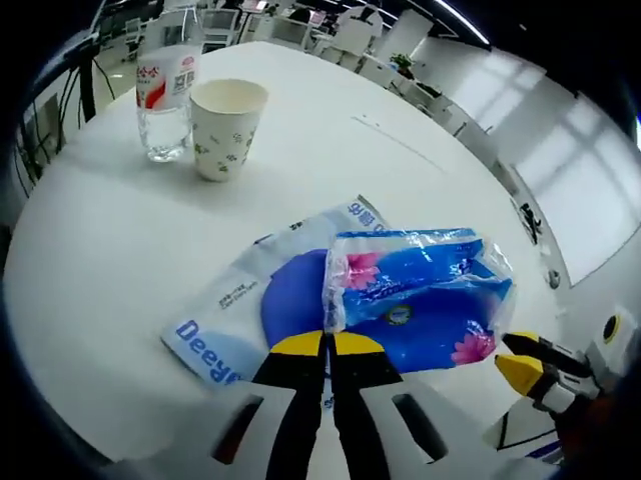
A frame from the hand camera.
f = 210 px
Q: If I'm looking through this camera, how far away is the spot at pixel (323, 205)? No need to be exact.
A: Approximately 0.22 m.
Q: The spot at pixel (478, 318) closer than the spot at pixel (362, 69)?
A: Yep.
Q: Range to the spot at pixel (476, 300)? No need to be exact.
A: Approximately 0.11 m.
Q: camera to the spot at pixel (500, 193) distance pls
No need to be exact.
A: Approximately 0.82 m.
